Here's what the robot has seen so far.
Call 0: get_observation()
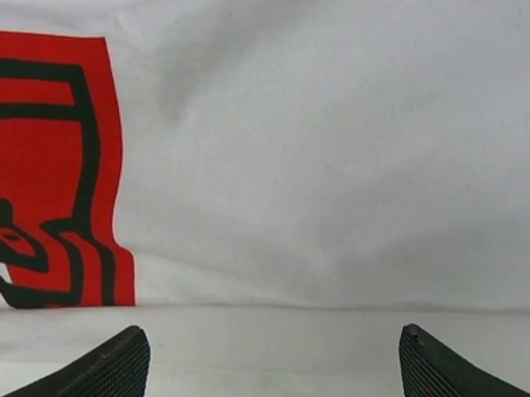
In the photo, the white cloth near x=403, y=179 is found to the right of the gripper.
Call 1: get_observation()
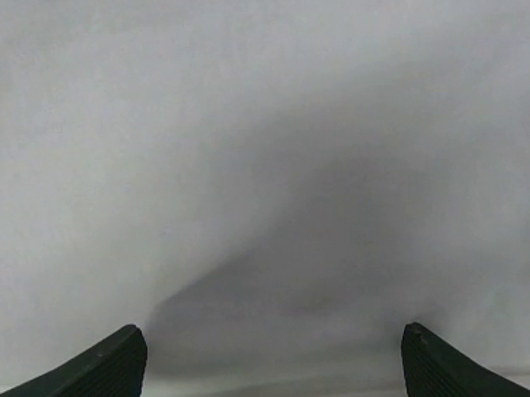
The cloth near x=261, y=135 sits 5 cm from the gripper's fingertips.
